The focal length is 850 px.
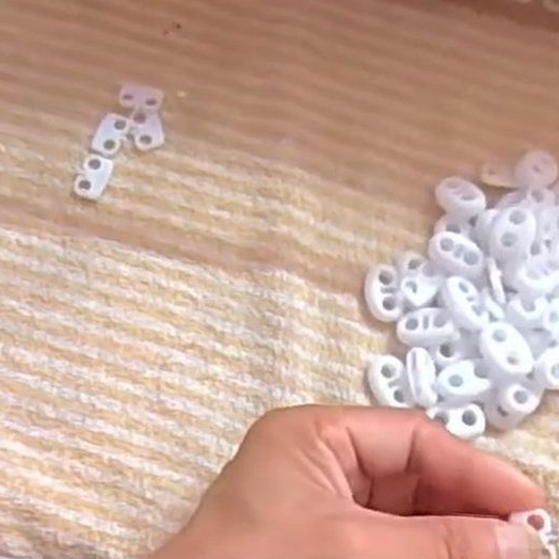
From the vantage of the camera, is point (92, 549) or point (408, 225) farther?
point (408, 225)

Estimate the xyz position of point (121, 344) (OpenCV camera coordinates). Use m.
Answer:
(-0.061, 0.025, 0.323)

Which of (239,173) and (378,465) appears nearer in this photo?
(378,465)

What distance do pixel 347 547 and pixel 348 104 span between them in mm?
195

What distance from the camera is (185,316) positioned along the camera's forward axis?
12.95 inches

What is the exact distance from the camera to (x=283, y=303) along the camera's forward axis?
33.1cm

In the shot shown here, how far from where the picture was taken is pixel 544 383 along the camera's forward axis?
32.0 centimetres

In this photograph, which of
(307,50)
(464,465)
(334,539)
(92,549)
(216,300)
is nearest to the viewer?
(334,539)

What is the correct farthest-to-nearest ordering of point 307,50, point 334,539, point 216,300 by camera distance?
point 307,50
point 216,300
point 334,539

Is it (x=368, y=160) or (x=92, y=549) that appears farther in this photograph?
(x=368, y=160)

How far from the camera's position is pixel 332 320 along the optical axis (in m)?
0.335

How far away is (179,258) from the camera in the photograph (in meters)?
0.336

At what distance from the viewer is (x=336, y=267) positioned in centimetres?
34.3

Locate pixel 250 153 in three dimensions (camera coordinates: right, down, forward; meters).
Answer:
(-0.012, -0.051, 0.350)

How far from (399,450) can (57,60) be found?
0.215 metres

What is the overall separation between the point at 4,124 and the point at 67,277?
73 millimetres

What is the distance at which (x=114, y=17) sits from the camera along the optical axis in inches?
14.33

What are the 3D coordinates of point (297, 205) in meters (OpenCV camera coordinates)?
(0.007, -0.029, 0.345)

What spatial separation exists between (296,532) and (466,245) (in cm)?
14.5

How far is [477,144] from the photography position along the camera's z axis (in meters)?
0.359

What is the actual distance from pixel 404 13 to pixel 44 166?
167 millimetres

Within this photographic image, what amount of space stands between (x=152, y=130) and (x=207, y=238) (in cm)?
5.2

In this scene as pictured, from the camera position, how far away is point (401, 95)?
0.365 m
